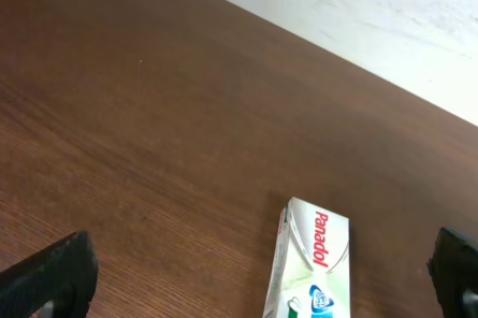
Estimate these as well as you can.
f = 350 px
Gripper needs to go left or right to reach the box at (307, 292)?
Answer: Right
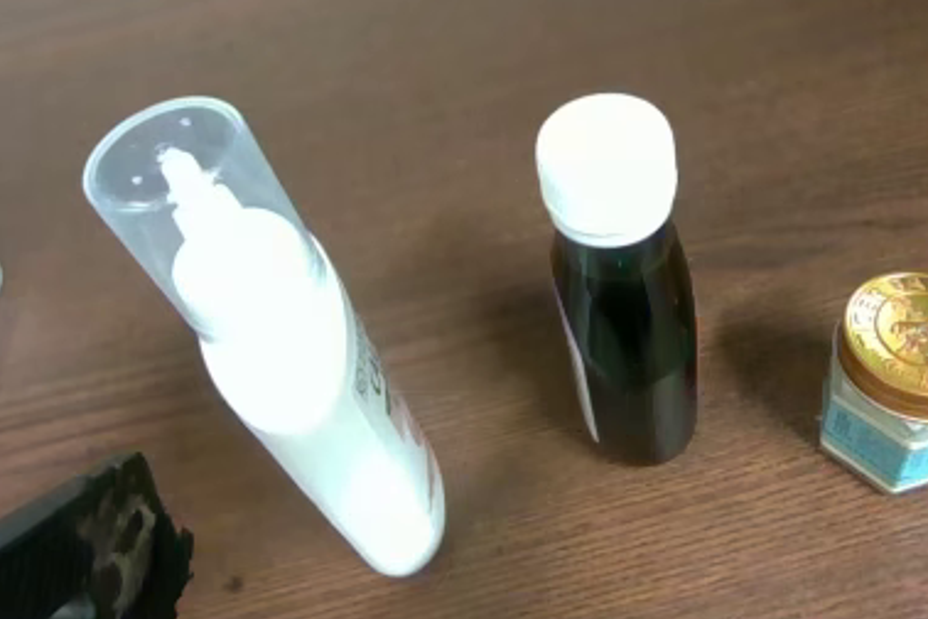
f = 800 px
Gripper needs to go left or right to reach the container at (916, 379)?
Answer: Right
